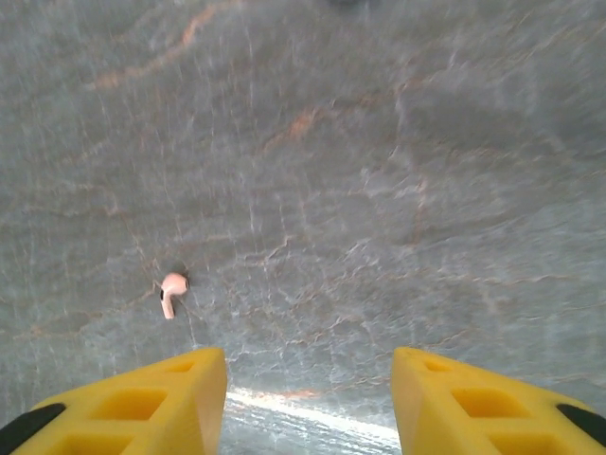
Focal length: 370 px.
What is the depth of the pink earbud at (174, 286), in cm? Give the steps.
Actual span ≈ 2.7 cm
Endpoints: (163, 309), (181, 274)
Apparent span = √((181 - 163)² + (309 - 274)²) = 39 px
Distance from the camera = focal length · actual span / apparent span = 370 · 2.7 / 39 = 25.6 cm
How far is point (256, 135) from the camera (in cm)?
24.6
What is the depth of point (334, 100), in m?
0.230
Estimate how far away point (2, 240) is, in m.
0.315
